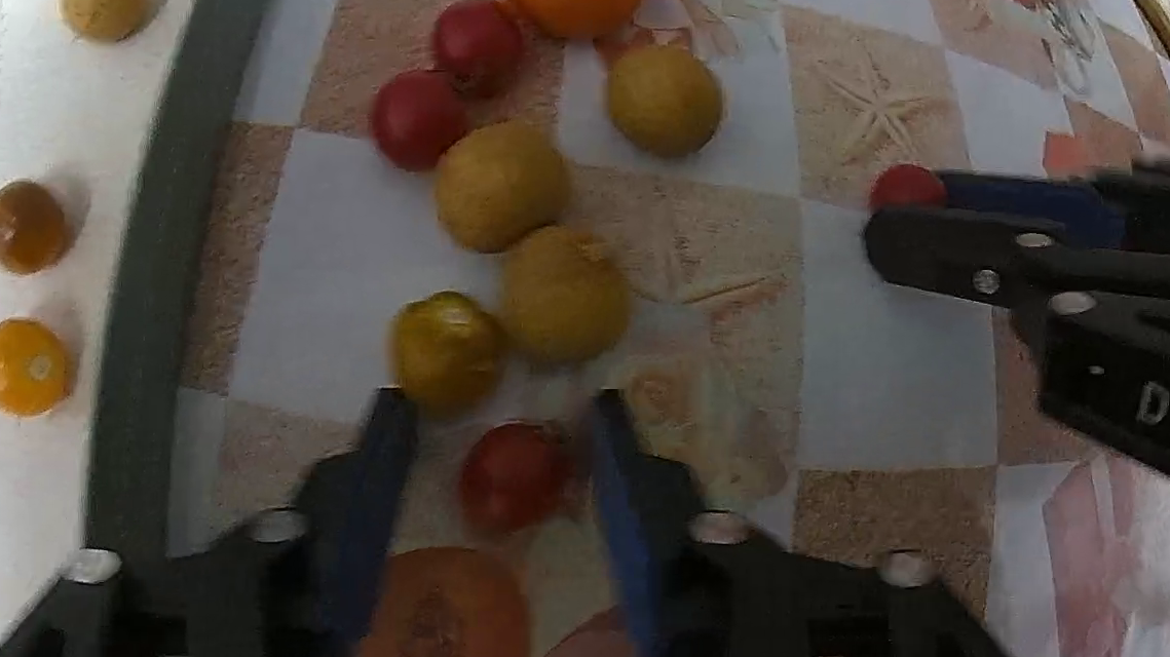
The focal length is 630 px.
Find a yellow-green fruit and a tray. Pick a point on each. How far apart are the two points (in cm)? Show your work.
Yellow-green fruit: at (444, 353), depth: about 11.5 cm
Tray: at (208, 117), depth: about 13.3 cm
Difference across the image: about 7.5 cm
Depth difference = 13.3 - 11.5 = 1.8 cm
Total distance = sqrt(difference across the image^2 + depth difference^2) = sqrt(7.5^2 + 1.8^2) = 7.7 cm
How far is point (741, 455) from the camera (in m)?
0.125
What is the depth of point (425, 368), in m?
0.115
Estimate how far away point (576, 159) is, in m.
0.148
